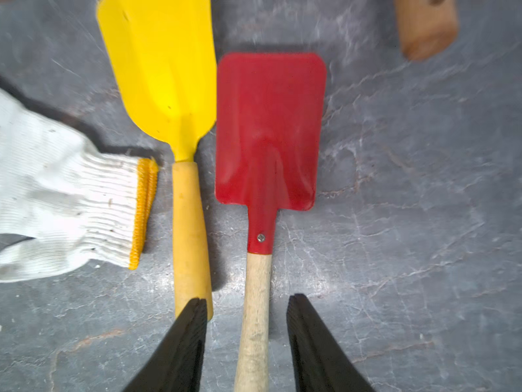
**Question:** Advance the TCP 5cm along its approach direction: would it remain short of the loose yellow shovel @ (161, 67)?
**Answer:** yes

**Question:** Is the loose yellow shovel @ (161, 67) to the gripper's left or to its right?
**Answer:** left

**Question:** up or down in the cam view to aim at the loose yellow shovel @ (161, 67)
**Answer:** up

